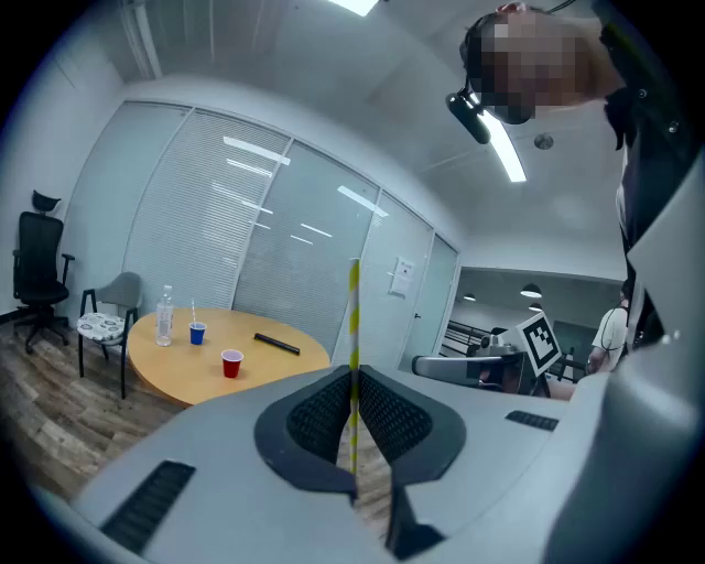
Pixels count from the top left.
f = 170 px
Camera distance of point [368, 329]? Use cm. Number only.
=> 191
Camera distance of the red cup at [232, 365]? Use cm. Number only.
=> 44
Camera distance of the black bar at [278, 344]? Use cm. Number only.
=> 79
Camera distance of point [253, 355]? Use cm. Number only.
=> 64
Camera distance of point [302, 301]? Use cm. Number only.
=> 151
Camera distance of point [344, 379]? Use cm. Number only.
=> 10
